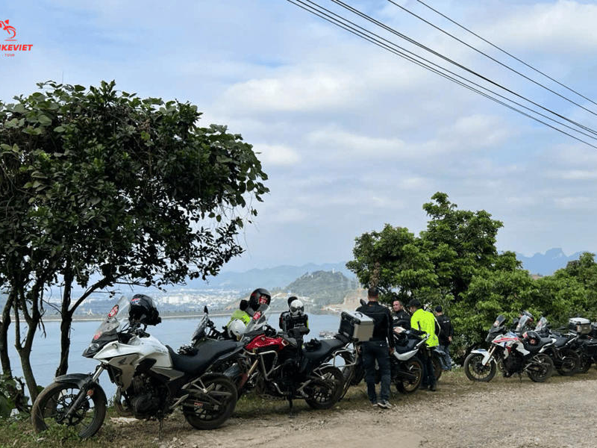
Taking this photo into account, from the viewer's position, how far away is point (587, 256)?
37.6 metres

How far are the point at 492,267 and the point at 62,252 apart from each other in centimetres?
2432

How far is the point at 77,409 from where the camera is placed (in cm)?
572

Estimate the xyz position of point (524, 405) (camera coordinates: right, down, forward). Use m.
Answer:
(3.54, 2.85, 8.79)

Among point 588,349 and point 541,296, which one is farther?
point 541,296

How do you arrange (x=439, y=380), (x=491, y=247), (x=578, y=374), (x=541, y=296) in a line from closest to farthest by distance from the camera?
1. (x=439, y=380)
2. (x=578, y=374)
3. (x=541, y=296)
4. (x=491, y=247)

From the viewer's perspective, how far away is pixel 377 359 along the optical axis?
8369 millimetres

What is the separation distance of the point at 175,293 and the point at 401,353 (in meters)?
4.61

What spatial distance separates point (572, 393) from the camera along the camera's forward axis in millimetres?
10192

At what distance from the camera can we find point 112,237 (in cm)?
761

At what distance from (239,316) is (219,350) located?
6.36 ft

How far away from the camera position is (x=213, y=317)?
27.2 ft

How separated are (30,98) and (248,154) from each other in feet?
10.7

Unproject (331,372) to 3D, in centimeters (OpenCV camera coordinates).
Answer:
(48, 213, 809)

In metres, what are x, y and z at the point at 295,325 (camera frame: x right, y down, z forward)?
(-0.04, 1.45, 8.07)

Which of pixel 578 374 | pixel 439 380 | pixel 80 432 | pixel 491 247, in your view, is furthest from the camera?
pixel 491 247

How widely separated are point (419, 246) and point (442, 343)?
51.5 ft

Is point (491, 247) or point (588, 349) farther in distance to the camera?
point (491, 247)

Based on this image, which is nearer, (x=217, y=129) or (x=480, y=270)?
(x=217, y=129)

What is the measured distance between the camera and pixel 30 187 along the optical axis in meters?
7.75

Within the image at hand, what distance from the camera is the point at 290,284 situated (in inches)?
1726

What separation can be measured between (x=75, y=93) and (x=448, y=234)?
75.9 ft

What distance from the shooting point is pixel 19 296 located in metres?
9.63
